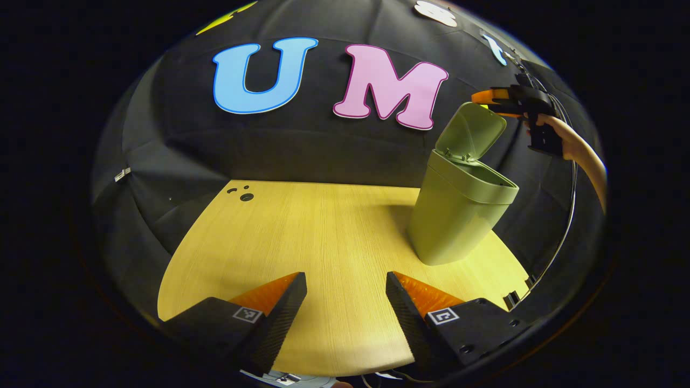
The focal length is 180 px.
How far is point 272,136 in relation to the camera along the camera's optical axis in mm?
484

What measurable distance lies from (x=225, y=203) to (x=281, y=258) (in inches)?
13.22

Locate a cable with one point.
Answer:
(563, 237)

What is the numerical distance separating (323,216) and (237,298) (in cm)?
44.3

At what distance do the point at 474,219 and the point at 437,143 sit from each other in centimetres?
22.1

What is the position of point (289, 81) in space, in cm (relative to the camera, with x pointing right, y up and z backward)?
(-15.2, 36.0, -34.6)

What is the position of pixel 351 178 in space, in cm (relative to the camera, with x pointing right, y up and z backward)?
(2.4, 8.7, -65.5)

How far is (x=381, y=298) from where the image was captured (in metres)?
0.302

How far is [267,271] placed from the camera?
323 millimetres

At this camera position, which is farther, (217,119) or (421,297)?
(217,119)

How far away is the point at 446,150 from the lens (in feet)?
1.212

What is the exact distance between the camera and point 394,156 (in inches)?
23.30

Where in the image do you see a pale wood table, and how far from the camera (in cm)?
[323,237], 44.7 cm

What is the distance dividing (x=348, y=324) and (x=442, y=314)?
0.889 ft

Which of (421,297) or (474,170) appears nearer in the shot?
(421,297)

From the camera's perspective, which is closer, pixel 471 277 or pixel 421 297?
pixel 421 297

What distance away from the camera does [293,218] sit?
497mm

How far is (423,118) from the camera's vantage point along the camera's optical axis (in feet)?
1.551

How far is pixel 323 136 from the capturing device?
0.511 m
